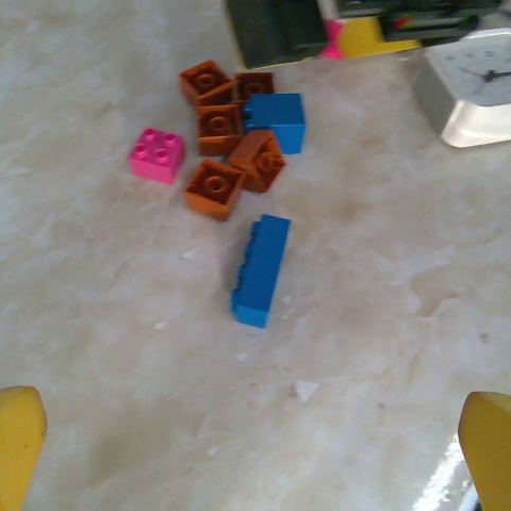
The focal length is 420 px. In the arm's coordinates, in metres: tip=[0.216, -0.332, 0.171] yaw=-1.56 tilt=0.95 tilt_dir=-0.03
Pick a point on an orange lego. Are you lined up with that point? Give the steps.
Orange lego: pixel (205, 84)
Spot straight below the gripper: (233, 454)
Gap right in the picture ~ -0.028 m
Gap up in the picture ~ 0.268 m
Picture right, in the arm's axes = (cos(yaw), sin(yaw)) = (cos(-1.56), sin(-1.56)) = (0.011, -1.000)
Picture up, in the arm's axes = (-sin(yaw), cos(yaw)) = (1.000, 0.011)
Move = gap right * picture right + gap up * picture up = -0.028 * (0.011, -1.000) + 0.268 * (1.000, 0.011) = (0.268, 0.031) m
Target = tip + move = (0.216, -0.332) + (0.268, 0.031) = (0.484, -0.301) m
Distance to move = sqrt(0.268**2 + 0.031**2) = 0.270 m
Lined up (within 0.02 m)? 0.270 >= 0.02, so no
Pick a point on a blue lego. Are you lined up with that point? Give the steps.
Blue lego: pixel (265, 250)
Spot straight below the gripper: (233, 454)
Gap right in the picture ~ 0.016 m
Gap up in the picture ~ 0.111 m
Picture right, in the arm's axes = (cos(yaw), sin(yaw)) = (cos(-1.56), sin(-1.56)) = (0.011, -1.000)
Picture up, in the arm's axes = (-sin(yaw), cos(yaw)) = (1.000, 0.011)
Move = gap right * picture right + gap up * picture up = 0.016 * (0.011, -1.000) + 0.111 * (1.000, 0.011) = (0.111, -0.015) m
Target = tip + move = (0.216, -0.332) + (0.111, -0.015) = (0.327, -0.347) m
Distance to move = sqrt(0.111**2 + (-0.015)**2) = 0.112 m
Lined up (within 0.02 m)? 0.112 >= 0.02, so no
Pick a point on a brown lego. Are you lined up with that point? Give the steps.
Brown lego: pixel (213, 192)
Spot straight below the gripper: (233, 454)
Gap right in the picture ~ -0.017 m
Gap up in the picture ~ 0.159 m
Picture right, in the arm's axes = (cos(yaw), sin(yaw)) = (cos(-1.56), sin(-1.56)) = (0.011, -1.000)
Picture up, in the arm's axes = (-sin(yaw), cos(yaw)) = (1.000, 0.011)
Move = gap right * picture right + gap up * picture up = -0.017 * (0.011, -1.000) + 0.159 * (1.000, 0.011) = (0.159, 0.019) m
Target = tip + move = (0.216, -0.332) + (0.159, 0.019) = (0.375, -0.313) m
Distance to move = sqrt(0.159**2 + 0.019**2) = 0.160 m
Lined up (within 0.02 m)? 0.160 >= 0.02, so no
